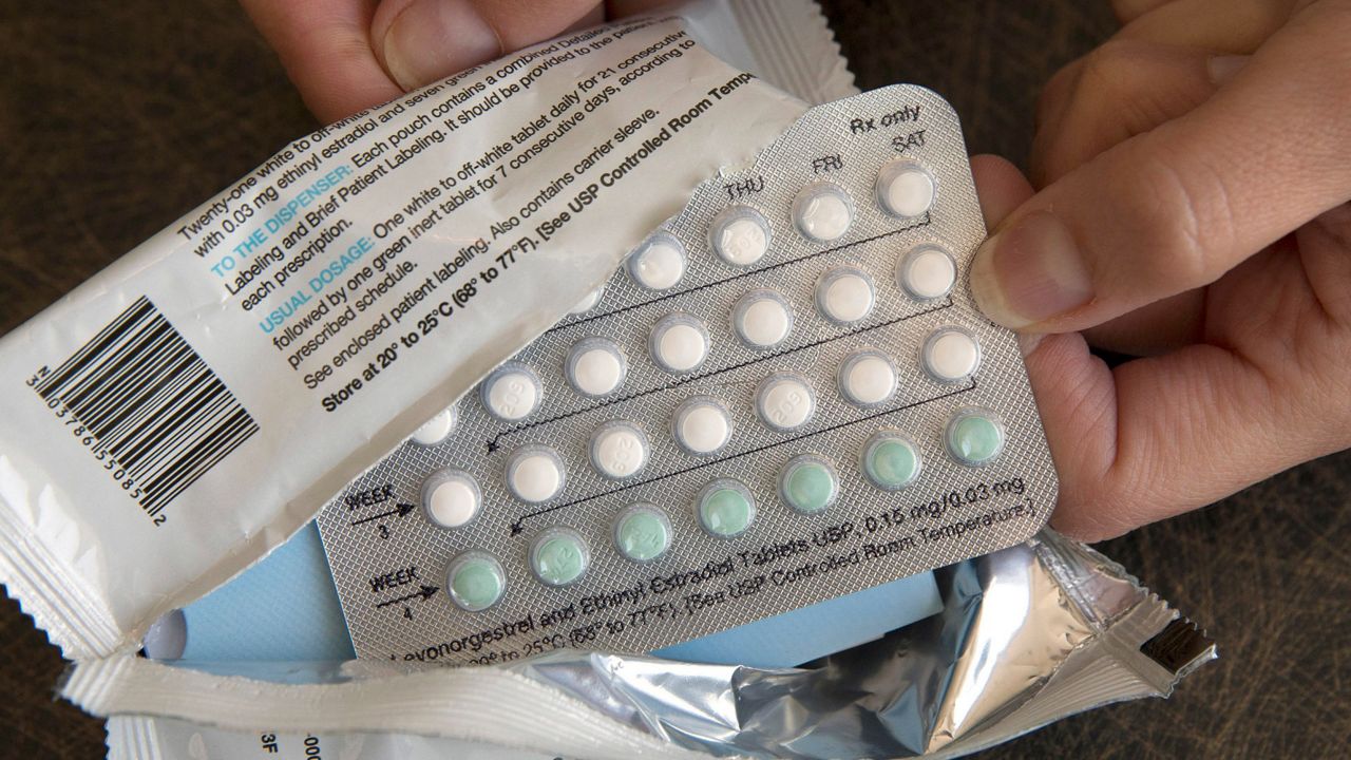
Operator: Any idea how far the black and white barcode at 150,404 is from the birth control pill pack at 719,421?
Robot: My estimate is 2.7in.
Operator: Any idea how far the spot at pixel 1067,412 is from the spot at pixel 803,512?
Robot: My estimate is 1.6in.
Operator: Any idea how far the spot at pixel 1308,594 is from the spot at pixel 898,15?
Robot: My estimate is 4.5in.
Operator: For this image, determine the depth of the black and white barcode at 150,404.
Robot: I'd estimate 5.6in.
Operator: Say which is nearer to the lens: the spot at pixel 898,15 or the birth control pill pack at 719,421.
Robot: Should be the birth control pill pack at 719,421.
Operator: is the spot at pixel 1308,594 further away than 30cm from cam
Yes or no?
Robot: No
